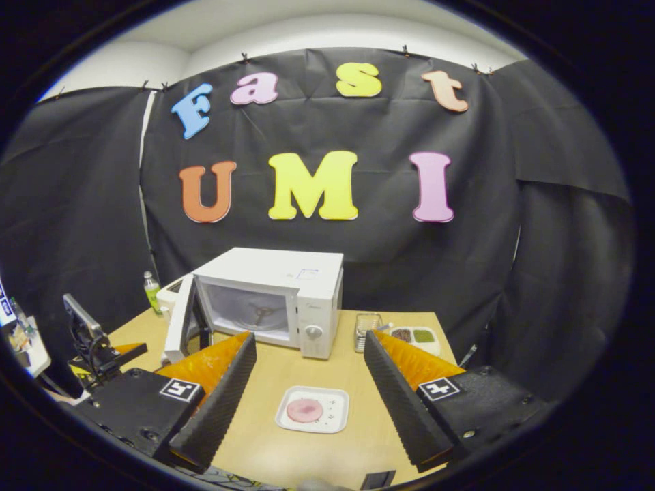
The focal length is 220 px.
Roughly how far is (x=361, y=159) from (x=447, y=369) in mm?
846

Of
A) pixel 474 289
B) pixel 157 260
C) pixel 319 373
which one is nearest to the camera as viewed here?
pixel 319 373

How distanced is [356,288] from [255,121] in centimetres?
95.1

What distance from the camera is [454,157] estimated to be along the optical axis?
696 mm

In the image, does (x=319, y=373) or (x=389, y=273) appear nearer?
(x=319, y=373)

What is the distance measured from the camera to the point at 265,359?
21.31 inches

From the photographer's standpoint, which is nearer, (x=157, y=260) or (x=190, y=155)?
(x=190, y=155)

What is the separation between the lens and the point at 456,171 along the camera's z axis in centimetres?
71.3

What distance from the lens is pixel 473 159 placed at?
0.68 metres

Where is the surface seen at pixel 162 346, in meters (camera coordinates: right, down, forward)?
(-0.540, 0.386, 0.487)

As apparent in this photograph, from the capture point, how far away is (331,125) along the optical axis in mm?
766

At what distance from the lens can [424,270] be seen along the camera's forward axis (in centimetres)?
84.4

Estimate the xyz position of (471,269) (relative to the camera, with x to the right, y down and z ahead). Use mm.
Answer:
(637, 109, 792)

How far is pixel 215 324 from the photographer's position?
0.59m

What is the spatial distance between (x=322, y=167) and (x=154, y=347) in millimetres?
992

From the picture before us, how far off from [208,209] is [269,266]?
52.2 centimetres

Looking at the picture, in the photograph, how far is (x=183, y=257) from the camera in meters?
0.95

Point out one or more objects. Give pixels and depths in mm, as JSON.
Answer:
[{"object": "microwave oven", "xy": [273, 300], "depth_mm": 615}, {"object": "wooden table", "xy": [300, 382], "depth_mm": 458}, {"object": "light wooden tabletop", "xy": [341, 382], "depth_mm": 460}]
